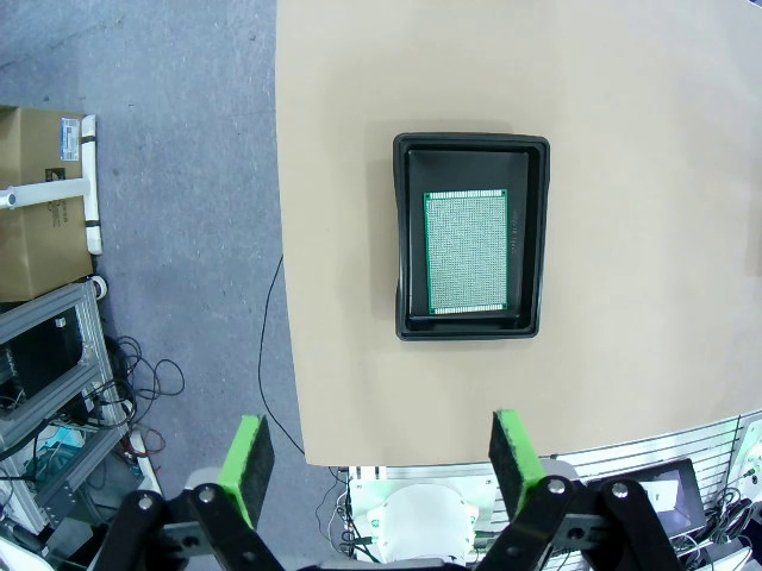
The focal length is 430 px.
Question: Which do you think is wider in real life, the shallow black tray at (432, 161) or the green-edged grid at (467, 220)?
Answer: the shallow black tray

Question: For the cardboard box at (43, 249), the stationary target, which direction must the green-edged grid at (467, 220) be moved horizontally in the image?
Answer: left

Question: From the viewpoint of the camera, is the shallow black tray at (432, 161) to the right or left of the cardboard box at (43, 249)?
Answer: right

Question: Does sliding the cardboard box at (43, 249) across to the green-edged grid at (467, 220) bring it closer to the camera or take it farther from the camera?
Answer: closer

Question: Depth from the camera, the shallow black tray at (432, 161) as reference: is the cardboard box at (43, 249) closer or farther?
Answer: farther

